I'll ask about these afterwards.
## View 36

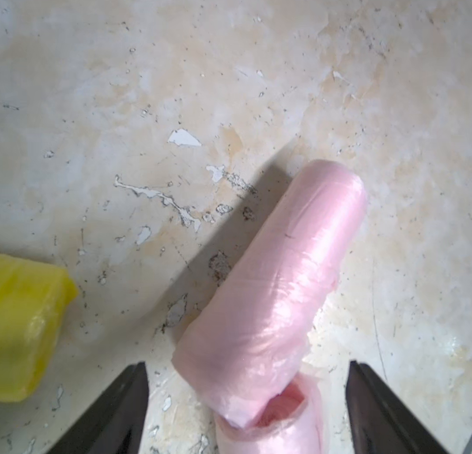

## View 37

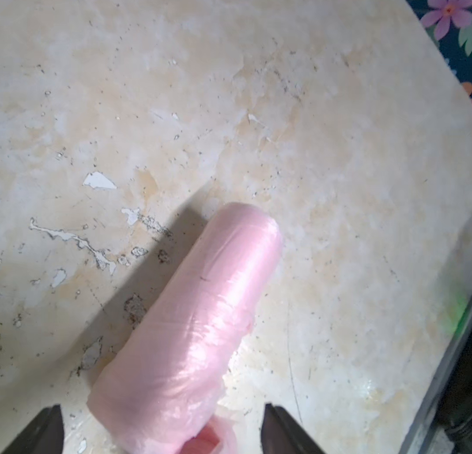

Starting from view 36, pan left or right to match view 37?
Right.
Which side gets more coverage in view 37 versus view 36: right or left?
Right.
